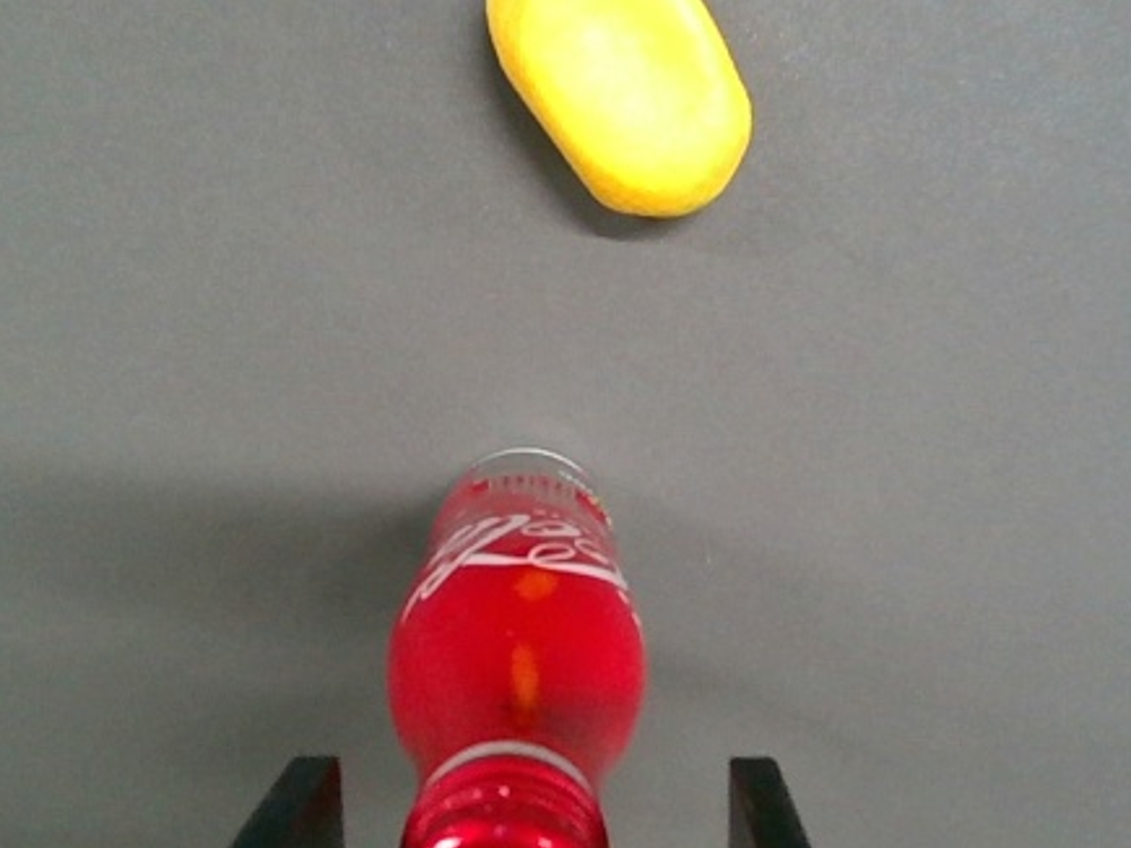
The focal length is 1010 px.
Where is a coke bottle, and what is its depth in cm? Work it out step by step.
Location: (516, 675)
Edges: (396, 725), (633, 725)
Size in pixels = 633 - 396 = 237 px
True size ≈ 4.3 cm
Depth = focal length * true size / size in pixels = 1010 * 4.3 / 237 = 18.3 cm
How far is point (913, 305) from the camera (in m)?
0.30
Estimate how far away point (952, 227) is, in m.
0.30
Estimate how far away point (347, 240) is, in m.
0.29
